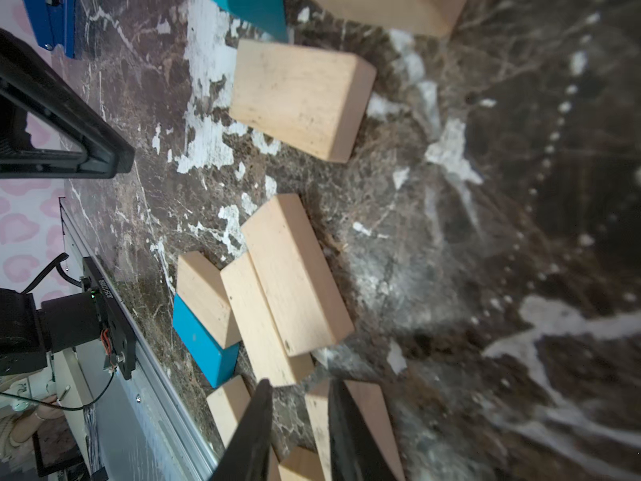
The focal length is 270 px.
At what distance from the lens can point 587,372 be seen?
71 mm

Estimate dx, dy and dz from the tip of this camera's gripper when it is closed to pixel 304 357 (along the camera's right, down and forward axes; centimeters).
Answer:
(0.0, -0.2, 2.7)

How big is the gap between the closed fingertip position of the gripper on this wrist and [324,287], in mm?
37

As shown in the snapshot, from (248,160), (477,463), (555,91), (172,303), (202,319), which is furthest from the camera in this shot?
(172,303)

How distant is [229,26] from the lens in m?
0.13

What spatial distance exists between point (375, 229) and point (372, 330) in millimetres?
37

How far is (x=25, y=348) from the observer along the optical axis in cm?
27.0

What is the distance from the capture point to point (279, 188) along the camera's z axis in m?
0.12

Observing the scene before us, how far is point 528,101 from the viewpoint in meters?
0.07

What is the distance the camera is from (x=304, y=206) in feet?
0.38

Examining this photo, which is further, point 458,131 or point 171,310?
point 171,310

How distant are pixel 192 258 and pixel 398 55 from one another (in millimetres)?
151

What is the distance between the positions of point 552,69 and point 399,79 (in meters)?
0.04

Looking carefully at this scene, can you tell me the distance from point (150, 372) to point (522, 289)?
345 millimetres

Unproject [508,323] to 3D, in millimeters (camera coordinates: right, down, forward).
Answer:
(52, 21, 79)

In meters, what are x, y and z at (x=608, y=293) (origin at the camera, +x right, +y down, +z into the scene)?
(0.065, 0.011, 0.067)

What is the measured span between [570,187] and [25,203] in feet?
2.48

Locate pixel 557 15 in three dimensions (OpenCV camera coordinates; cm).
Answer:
(5.3, -4.7, 6.5)

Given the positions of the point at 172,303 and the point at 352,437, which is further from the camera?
the point at 172,303

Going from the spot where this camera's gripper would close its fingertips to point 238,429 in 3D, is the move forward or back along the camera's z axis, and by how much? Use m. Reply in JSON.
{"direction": "back", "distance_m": 0.026}

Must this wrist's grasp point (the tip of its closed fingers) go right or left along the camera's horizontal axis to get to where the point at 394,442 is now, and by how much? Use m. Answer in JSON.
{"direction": "right", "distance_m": 0.035}

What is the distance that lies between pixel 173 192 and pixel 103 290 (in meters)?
0.26

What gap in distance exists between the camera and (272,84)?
10.0 cm

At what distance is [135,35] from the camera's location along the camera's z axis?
0.20 meters

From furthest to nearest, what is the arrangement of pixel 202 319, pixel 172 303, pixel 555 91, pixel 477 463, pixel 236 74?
pixel 172 303 > pixel 202 319 > pixel 236 74 > pixel 477 463 > pixel 555 91

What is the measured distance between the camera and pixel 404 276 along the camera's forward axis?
9.5 cm

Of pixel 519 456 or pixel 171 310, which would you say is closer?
pixel 519 456
